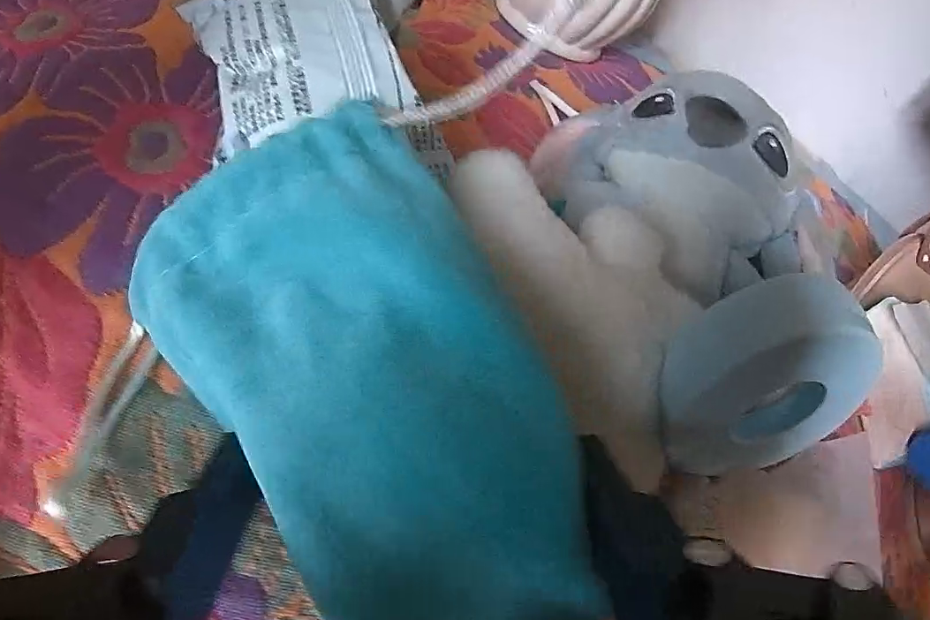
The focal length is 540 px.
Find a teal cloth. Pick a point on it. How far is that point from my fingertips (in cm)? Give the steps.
Where the fingertips would meet: at (406, 443), depth ≈ 13.1 cm
Teal cloth: at (318, 291), depth ≈ 10.0 cm
Forward = object depth - fingertip depth = 10.0 - 13.1 = -3.1 cm
Right of the fingertips ≈ -1.6 cm
Down from the fingertips ≈ -3.7 cm
Straight-line distance = √(forward² + right² + down²) = √((-3.1)² + (-1.6)² + (-3.7)²) = 5.1 cm
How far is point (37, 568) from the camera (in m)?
0.089
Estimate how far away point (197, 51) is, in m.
0.184
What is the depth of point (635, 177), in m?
0.161
